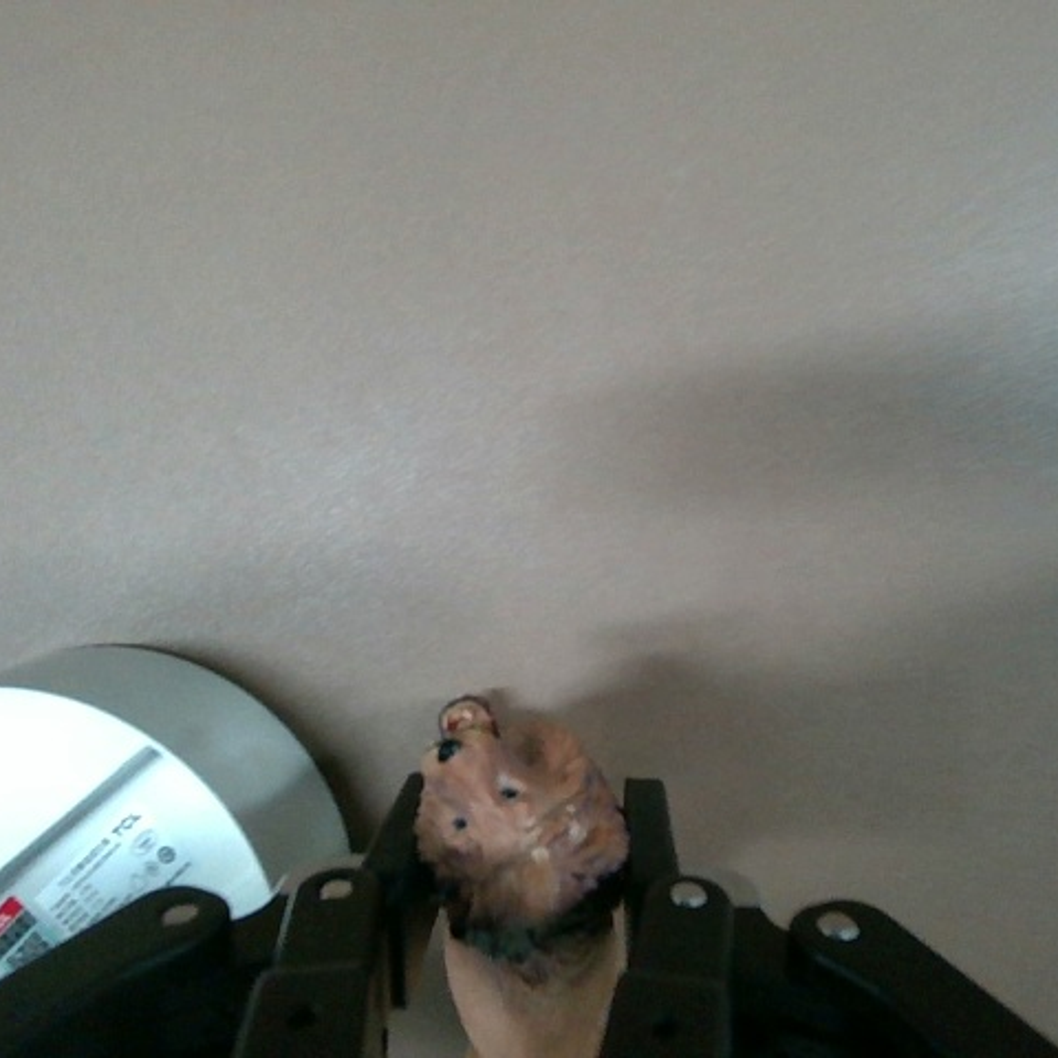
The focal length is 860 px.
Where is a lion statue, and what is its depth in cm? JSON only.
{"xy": [521, 836], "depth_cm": 12.4}
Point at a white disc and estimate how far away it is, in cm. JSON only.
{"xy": [62, 827], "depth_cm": 17.8}
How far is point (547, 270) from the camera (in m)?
0.185
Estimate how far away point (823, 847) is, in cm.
19.2
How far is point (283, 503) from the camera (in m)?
0.196
